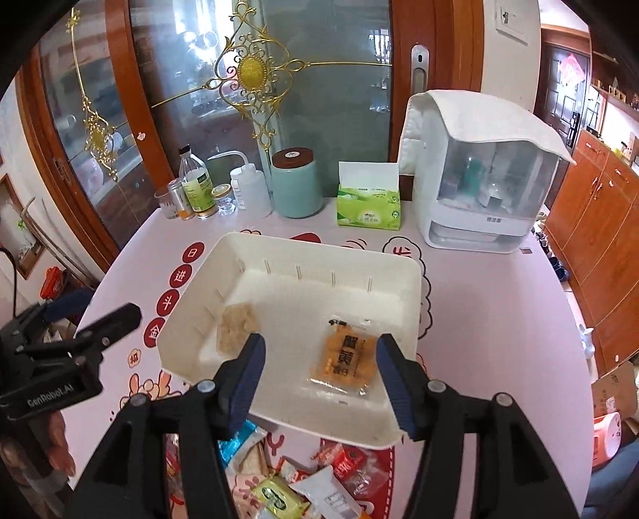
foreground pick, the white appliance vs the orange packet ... the orange packet
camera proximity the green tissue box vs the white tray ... the white tray
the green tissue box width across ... 124mm
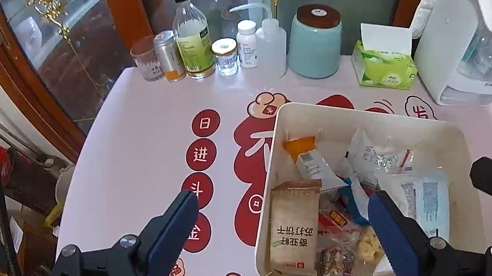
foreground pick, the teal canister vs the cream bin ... the cream bin
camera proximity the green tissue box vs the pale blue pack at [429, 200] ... the pale blue pack
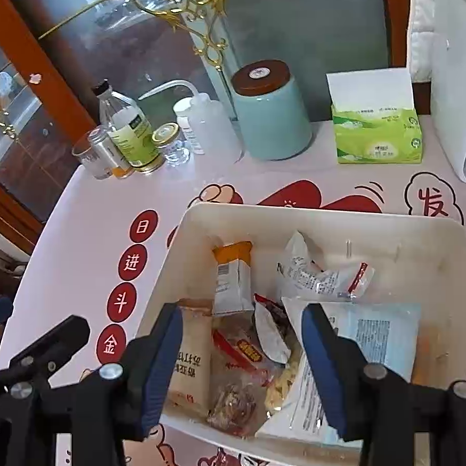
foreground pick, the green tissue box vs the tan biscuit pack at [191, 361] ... the tan biscuit pack
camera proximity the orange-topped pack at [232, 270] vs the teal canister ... the orange-topped pack
